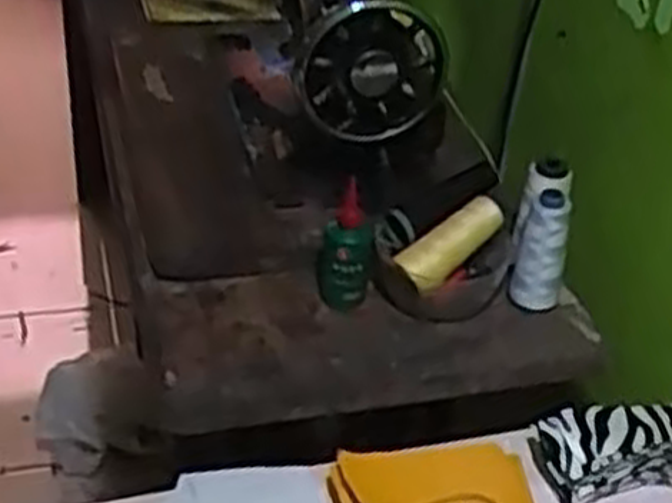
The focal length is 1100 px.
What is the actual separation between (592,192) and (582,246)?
5.5 centimetres

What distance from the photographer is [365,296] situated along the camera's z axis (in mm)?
1002

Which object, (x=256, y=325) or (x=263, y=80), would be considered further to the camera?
(x=263, y=80)

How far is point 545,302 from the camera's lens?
100.6cm

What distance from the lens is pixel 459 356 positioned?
95.3 centimetres

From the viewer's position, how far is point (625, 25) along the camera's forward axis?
1.00 meters

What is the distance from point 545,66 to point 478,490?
54.2 cm

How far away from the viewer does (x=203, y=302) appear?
100.0 cm

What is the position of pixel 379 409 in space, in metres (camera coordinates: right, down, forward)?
(0.036, 0.131, 0.918)

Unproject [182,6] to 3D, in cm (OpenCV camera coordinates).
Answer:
(-20.6, -33.1, 151.6)

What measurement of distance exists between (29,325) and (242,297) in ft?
4.33

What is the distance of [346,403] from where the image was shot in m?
0.91

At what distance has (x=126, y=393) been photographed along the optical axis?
69.44 inches

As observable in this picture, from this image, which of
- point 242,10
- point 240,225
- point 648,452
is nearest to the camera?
point 648,452

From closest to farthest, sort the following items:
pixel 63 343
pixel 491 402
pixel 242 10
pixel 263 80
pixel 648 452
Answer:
pixel 648 452, pixel 491 402, pixel 263 80, pixel 242 10, pixel 63 343

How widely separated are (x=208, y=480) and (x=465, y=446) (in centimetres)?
18.7

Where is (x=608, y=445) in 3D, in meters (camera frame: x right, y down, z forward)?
(0.198, 0.141, 0.788)

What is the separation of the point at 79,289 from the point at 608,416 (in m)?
1.58

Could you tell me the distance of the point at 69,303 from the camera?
87.15 inches

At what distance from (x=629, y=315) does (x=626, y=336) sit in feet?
0.07

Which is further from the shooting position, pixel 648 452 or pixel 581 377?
pixel 581 377

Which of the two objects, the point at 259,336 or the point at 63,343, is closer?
the point at 259,336

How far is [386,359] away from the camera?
94.0cm
